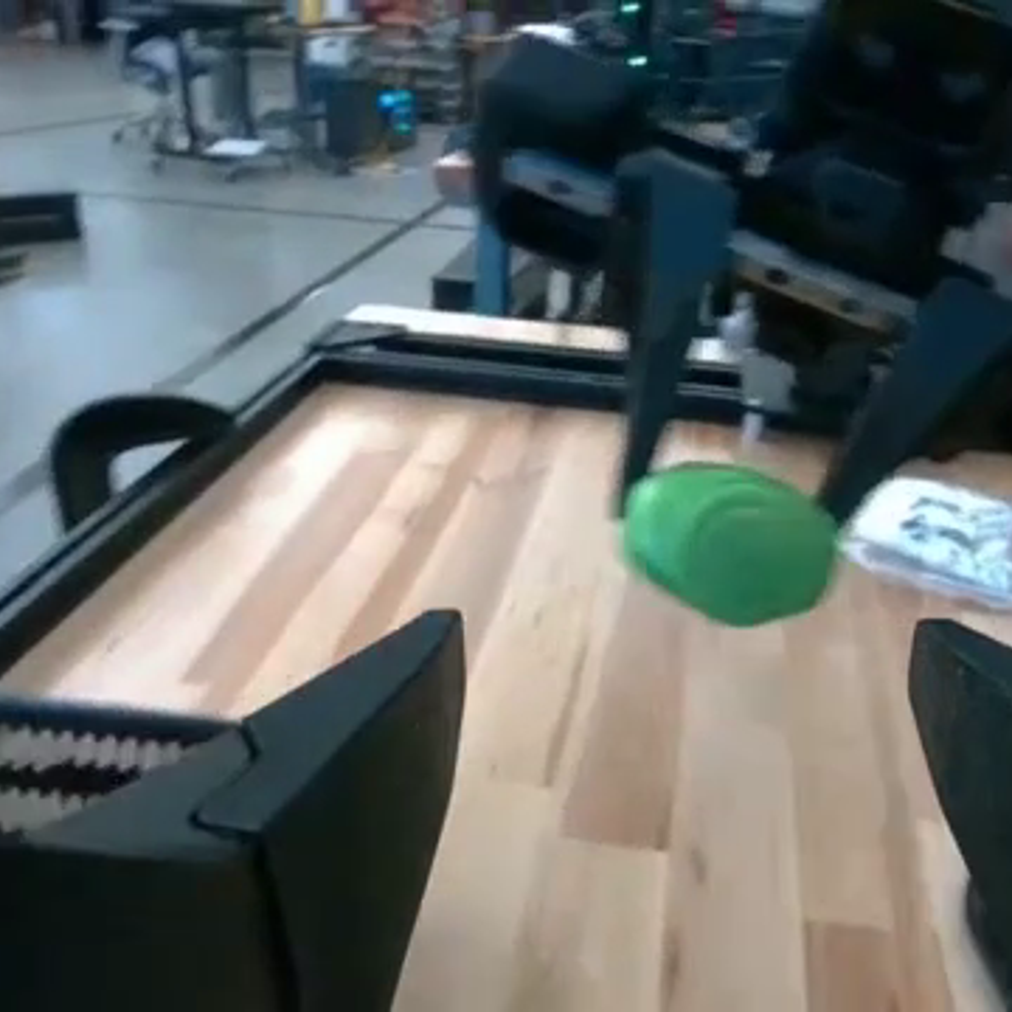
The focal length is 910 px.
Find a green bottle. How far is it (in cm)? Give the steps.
Position in the image: (729, 535)
Edges: (694, 609), (761, 476)
Apparent size = sqrt((761 - 694)**2 + (609 - 476)**2) = 149 px
Actual size ~ 2.3 cm
Depth = focal length * actual size / apparent size = 910 * 2.3 / 149 = 14.0 cm
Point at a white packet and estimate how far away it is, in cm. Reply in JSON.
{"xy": [934, 532], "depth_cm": 49.0}
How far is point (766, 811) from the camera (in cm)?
33.4
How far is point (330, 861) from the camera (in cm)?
6.8
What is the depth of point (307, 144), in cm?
514.6
